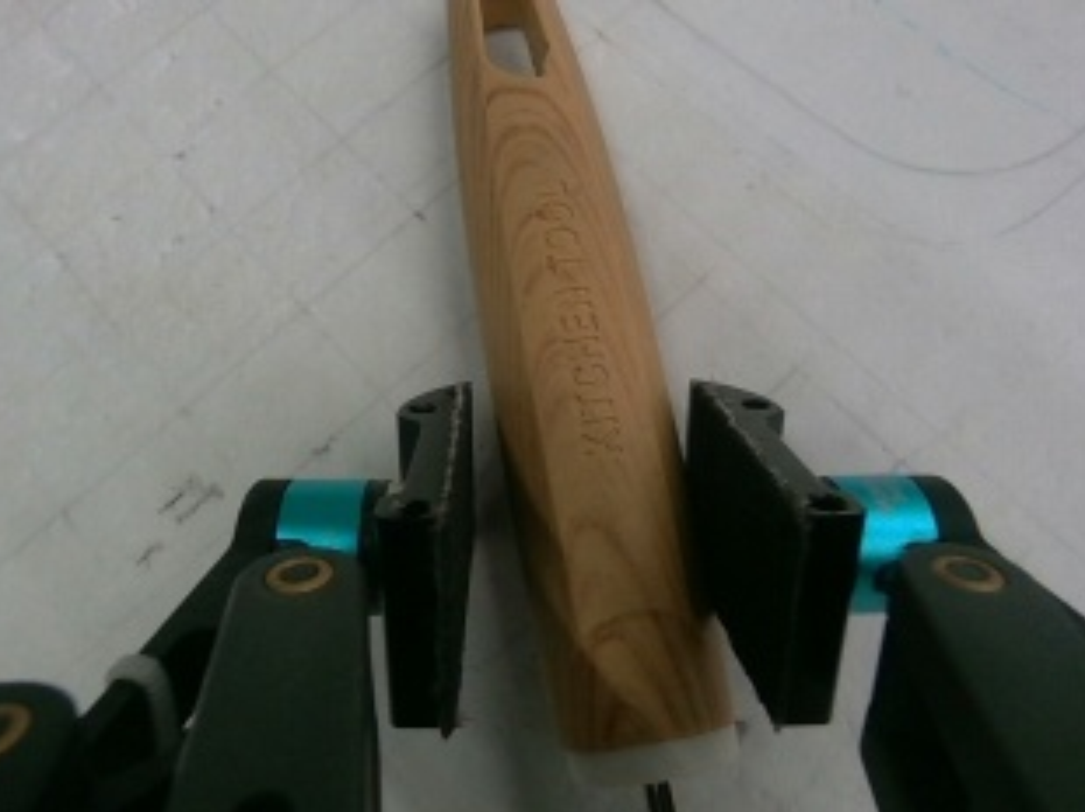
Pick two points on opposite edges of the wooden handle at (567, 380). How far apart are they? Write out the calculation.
True size ≈ 2.0 cm
Endpoints: (493, 396), (661, 361)
Size in the image = sqrt((661 - 493)^2 + (396 - 361)^2) = 172 px
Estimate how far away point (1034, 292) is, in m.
0.112
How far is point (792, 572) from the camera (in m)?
0.067
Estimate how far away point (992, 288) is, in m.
0.112
